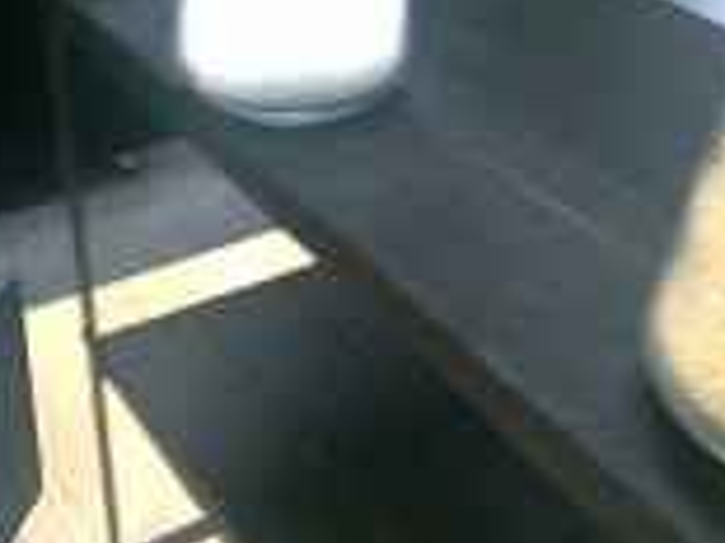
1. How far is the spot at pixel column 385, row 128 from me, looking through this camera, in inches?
That's 11 inches.
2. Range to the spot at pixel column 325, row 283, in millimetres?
That's 492 millimetres.
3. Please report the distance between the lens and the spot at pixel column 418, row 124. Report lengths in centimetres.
It's about 28 centimetres away.
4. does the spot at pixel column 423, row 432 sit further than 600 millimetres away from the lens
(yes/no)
no
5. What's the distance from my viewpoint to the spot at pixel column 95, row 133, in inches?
I'd estimate 70 inches.
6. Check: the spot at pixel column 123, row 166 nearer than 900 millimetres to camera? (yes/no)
no
